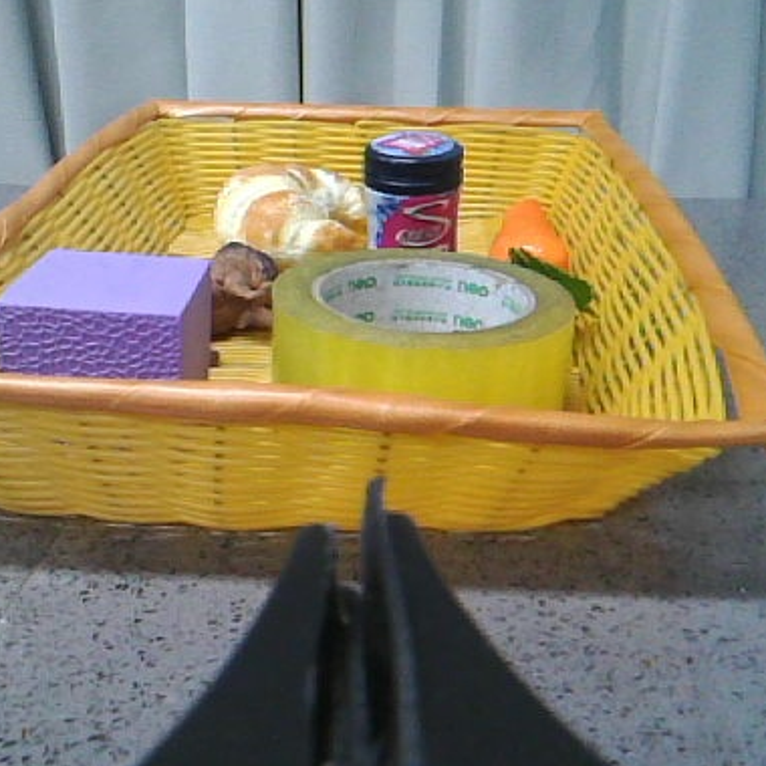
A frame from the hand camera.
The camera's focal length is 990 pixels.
The squat translucent yellow tape roll — left of the gripper or not?
no
How far away along the pointing direction is the squat translucent yellow tape roll from the gripper fingertips (mm)?
200
